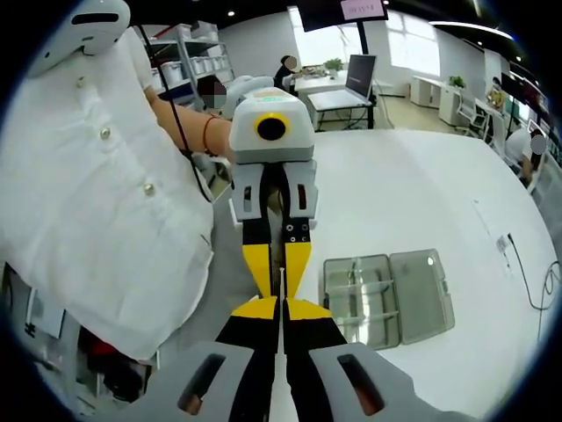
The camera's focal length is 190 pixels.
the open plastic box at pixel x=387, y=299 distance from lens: 261 mm
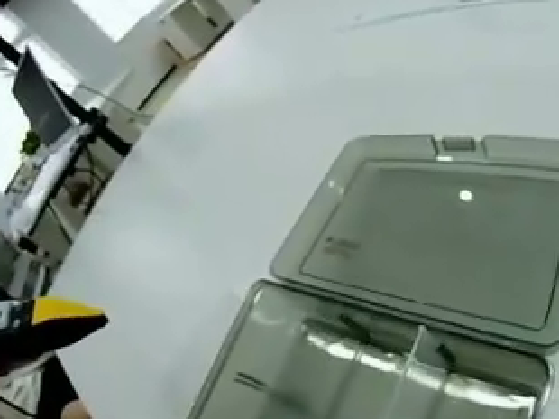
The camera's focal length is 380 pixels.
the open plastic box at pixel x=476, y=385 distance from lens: 149 mm
